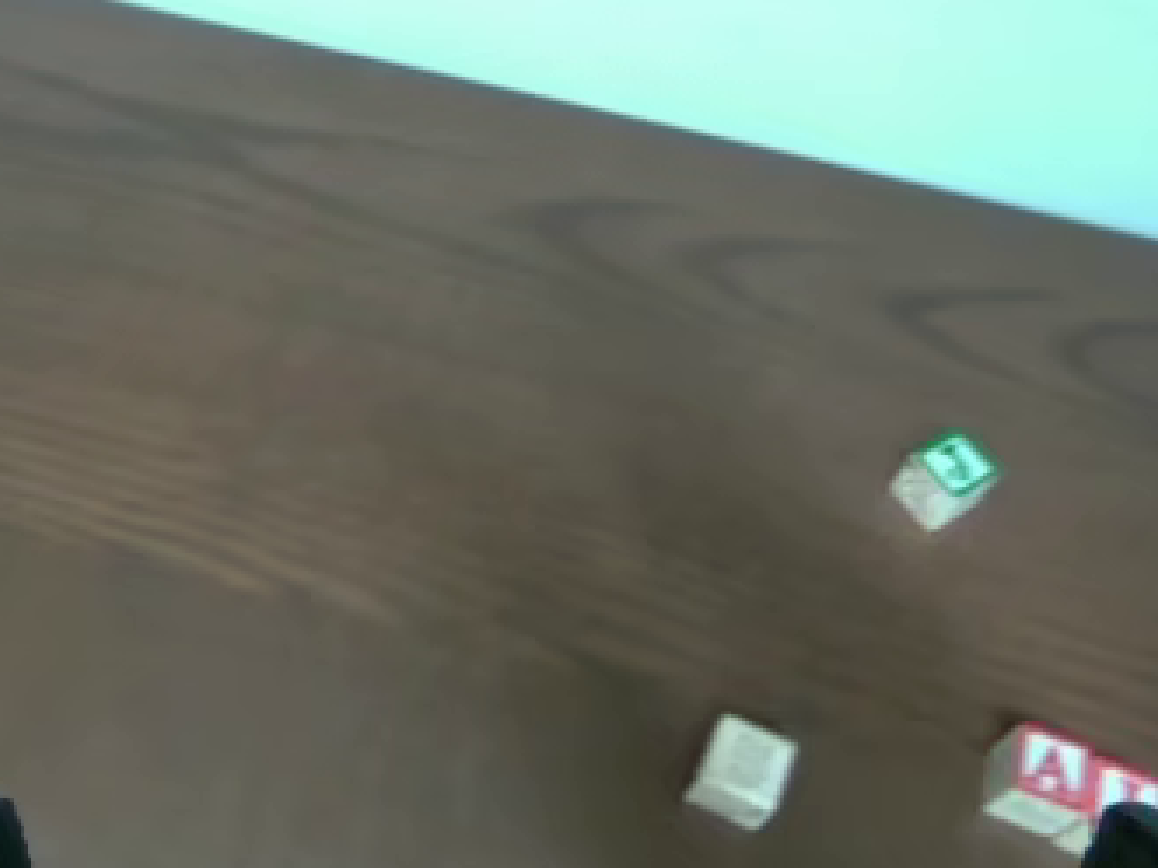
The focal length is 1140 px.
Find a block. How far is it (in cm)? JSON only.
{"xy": [739, 775], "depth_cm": 43.4}
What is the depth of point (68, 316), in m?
0.555
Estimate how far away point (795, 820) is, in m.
0.455
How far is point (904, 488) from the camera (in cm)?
54.4
